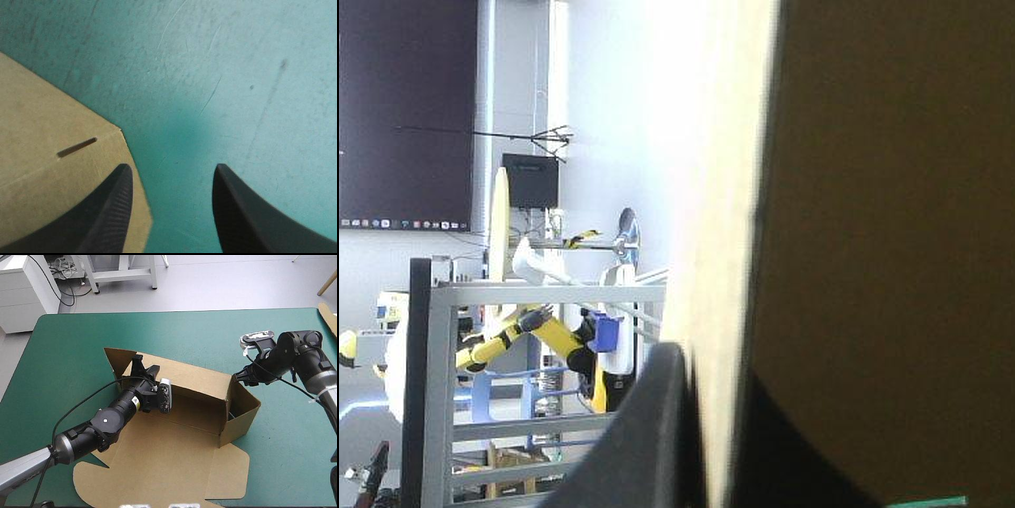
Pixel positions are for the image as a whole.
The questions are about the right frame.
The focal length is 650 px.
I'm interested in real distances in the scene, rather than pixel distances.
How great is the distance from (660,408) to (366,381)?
5.664 metres

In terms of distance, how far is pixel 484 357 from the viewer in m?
3.398

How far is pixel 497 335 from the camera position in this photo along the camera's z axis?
3.331 metres

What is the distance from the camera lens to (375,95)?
508.0 cm

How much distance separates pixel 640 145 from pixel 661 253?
68.7 centimetres

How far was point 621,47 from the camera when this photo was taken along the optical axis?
3.923 metres

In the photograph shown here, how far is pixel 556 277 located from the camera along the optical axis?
7.268 ft

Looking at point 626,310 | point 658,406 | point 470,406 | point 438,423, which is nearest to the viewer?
point 658,406

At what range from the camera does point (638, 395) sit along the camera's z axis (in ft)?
0.318

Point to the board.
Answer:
(907, 226)

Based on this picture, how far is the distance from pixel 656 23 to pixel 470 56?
8.344 ft

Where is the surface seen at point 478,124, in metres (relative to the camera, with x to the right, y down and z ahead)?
(-1.611, -1.060, 5.305)

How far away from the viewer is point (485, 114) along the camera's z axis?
5312mm

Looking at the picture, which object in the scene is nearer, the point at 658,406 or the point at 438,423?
the point at 658,406

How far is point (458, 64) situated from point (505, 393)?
2.636m

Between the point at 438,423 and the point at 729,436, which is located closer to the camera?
the point at 729,436

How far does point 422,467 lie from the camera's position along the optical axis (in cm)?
158.7

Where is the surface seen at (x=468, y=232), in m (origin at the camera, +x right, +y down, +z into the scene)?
(-1.687, -0.180, 5.322)
